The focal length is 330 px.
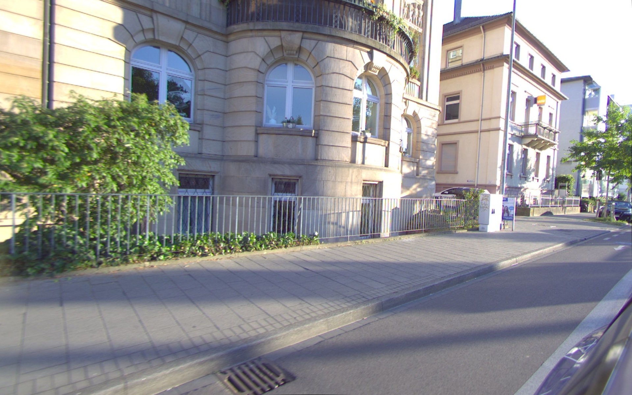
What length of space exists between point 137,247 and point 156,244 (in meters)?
0.35

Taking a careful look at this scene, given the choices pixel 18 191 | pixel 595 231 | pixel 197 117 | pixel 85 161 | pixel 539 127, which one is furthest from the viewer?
pixel 539 127

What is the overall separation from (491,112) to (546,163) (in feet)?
31.7

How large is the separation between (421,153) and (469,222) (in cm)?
393

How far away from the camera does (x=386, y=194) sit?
1045cm

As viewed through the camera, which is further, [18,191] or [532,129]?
[532,129]

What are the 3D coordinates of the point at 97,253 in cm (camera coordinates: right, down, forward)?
(-310, 83, 473)

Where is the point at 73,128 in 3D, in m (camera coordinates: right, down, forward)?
(-3.22, -0.85, 4.43)

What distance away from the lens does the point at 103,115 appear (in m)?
4.62

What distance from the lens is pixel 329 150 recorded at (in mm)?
9223

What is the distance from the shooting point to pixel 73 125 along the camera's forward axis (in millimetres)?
4426

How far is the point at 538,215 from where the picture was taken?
63.7ft

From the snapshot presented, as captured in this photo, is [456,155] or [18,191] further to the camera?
[456,155]

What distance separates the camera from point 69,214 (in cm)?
551

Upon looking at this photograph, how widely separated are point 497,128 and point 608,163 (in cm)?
620

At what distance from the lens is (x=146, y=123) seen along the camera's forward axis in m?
5.04

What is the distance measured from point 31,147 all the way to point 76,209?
3.94ft

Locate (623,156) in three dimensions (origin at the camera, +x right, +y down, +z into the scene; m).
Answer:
(18.35, -2.12, 19.24)

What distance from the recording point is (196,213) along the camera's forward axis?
9.54 metres

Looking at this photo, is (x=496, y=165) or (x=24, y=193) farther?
(x=496, y=165)

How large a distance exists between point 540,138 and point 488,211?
57.2 ft

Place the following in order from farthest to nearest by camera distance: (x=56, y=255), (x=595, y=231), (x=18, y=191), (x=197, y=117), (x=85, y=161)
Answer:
(x=595, y=231) → (x=197, y=117) → (x=85, y=161) → (x=56, y=255) → (x=18, y=191)

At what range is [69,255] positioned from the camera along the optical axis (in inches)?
174
